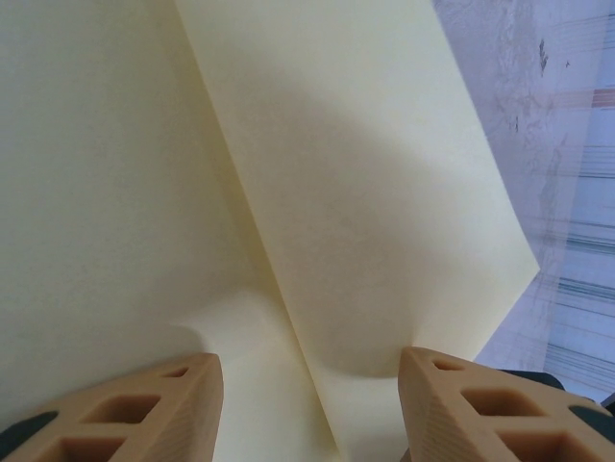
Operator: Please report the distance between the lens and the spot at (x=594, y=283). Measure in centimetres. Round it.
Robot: about 58 centimetres
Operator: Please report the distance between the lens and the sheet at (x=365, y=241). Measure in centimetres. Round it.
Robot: about 11 centimetres
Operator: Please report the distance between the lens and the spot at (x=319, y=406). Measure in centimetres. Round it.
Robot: about 14 centimetres
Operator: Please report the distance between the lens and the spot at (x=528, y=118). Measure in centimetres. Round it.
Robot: about 29 centimetres
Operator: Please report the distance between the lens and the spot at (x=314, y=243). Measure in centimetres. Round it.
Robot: about 11 centimetres
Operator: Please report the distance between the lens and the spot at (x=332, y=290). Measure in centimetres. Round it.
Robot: about 11 centimetres
